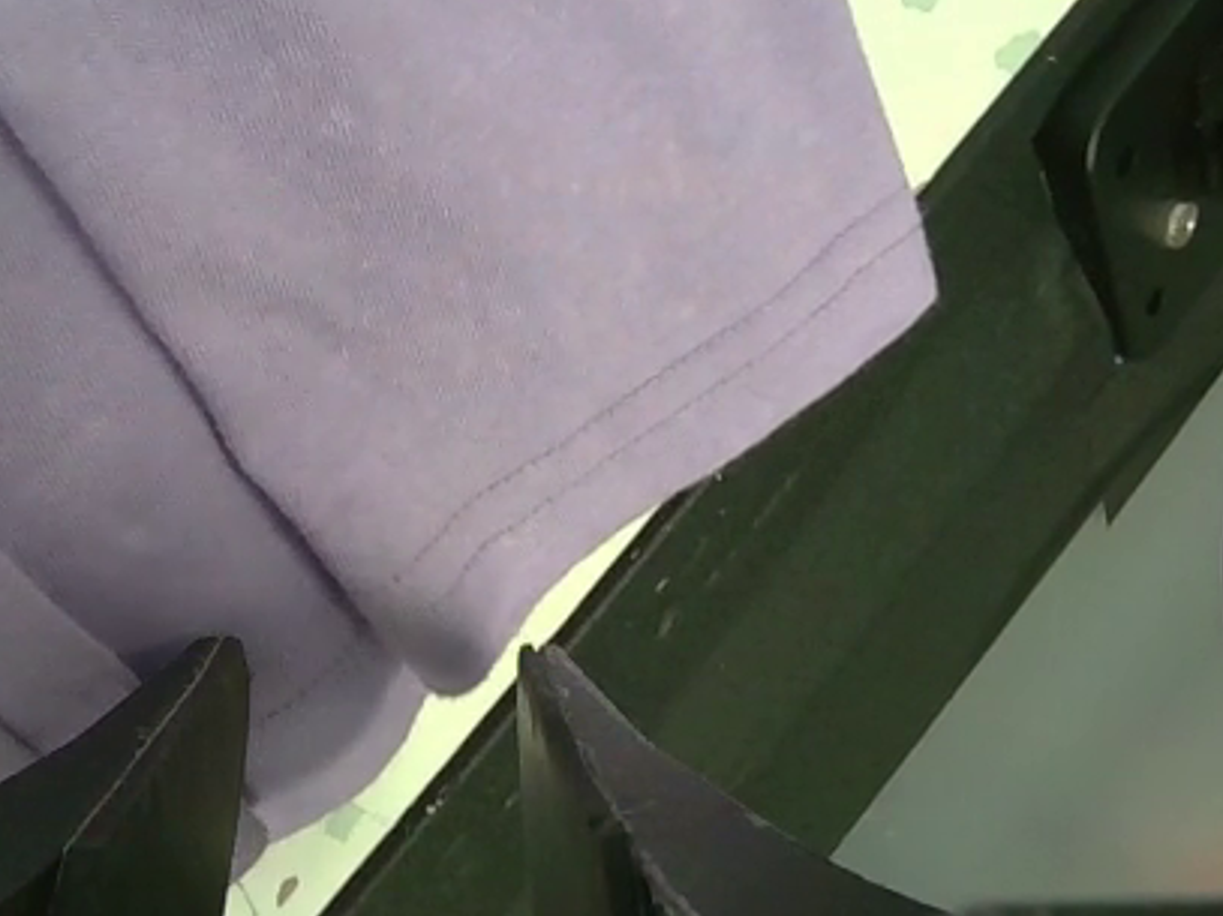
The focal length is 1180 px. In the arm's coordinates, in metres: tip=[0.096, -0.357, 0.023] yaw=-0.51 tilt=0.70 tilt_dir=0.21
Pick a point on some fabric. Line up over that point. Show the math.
Fabric: pixel (85, 205)
Going straight down, the gripper lands at: (323, 612)
Gap right in the picture ≈ -0.028 m
Gap up in the picture ≈ 0.058 m
Picture right, in the arm's axes = (cos(yaw), sin(yaw)) = (cos(-0.51), sin(-0.51)) = (0.873, -0.488)
Picture up, in the arm's axes = (-sin(yaw), cos(yaw)) = (0.488, 0.873)
Move = gap right · picture right + gap up · picture up = -0.028 · (0.873, -0.488) + 0.058 · (0.488, 0.873) = (0.004, 0.064) m
Target = tip + move = (0.096, -0.357) + (0.004, 0.064) = (0.100, -0.293) m
Distance to move = √(0.004² + 0.064²) = 0.064 m
Lined up already (within 0.02 m)? 0.064 ≥ 0.02, so no
